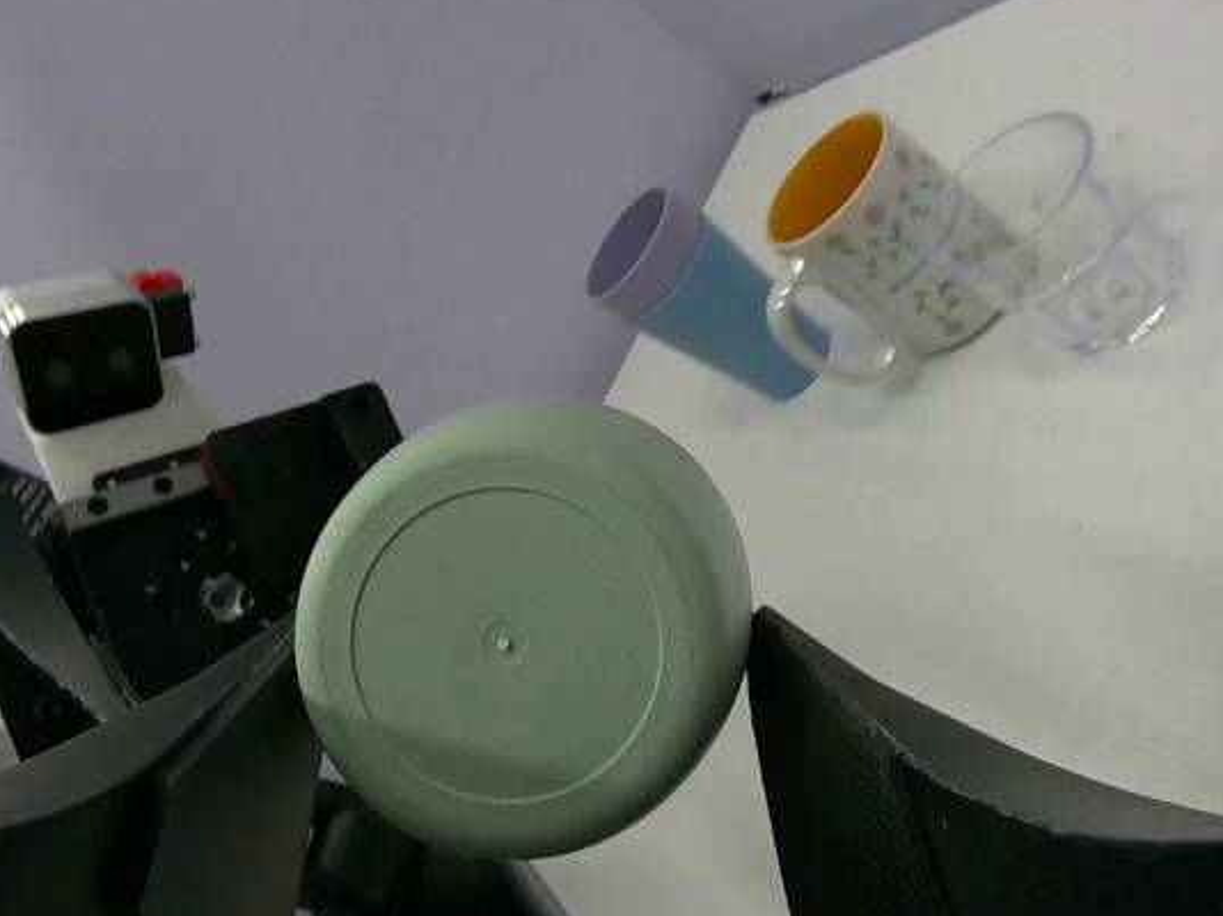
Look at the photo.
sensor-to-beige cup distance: 45.4cm
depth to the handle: 48.7cm
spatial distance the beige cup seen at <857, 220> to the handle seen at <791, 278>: 4.7cm
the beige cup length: 13.0cm
